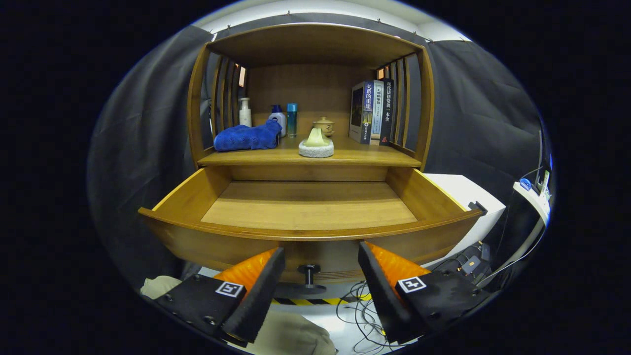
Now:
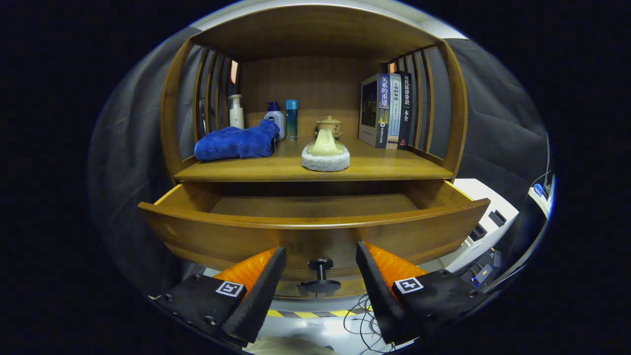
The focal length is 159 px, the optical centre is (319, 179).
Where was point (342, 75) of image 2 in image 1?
[336, 81]
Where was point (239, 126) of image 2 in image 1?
[248, 124]
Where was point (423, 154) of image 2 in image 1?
[400, 148]
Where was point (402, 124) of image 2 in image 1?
[383, 124]
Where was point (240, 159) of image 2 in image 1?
[251, 149]
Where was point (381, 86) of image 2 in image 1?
[366, 92]
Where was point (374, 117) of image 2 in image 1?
[360, 118]
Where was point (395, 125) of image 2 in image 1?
[377, 125]
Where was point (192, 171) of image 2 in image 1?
[213, 158]
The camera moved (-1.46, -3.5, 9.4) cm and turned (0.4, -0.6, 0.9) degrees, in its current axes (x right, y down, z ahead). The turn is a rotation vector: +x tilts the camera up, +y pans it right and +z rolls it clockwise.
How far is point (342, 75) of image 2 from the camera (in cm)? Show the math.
In image 1: (336, 81)
Lens distortion: too large to triangulate
Depth by eye ≈ 44.4 cm
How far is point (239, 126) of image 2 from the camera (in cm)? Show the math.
In image 1: (248, 124)
Lens distortion: too large to triangulate
Depth by eye ≈ 44.5 cm
